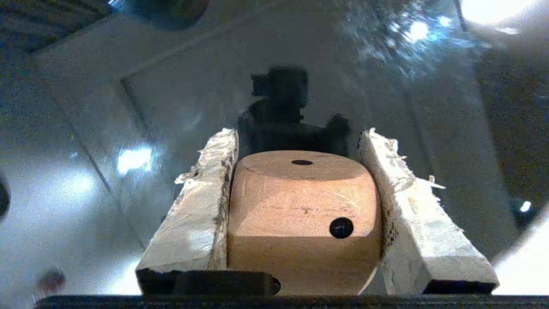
From this vantage point, how far off is the surface at <532, 219> (m)? Round it. Around 0.18 metres.
camera to the surface at <94, 55> distance pls
(Unit: m) Round it. Around 0.17 metres.
Is the surface at <530, 112> nearer than 0.3 metres to the camera or not? Yes.
Can you tell if the surface at <540, 96> is more than 0.3 metres away from the camera? No.
How far is the surface at <497, 187> from where the picture was taken (m)? Round it. Around 0.17 metres.
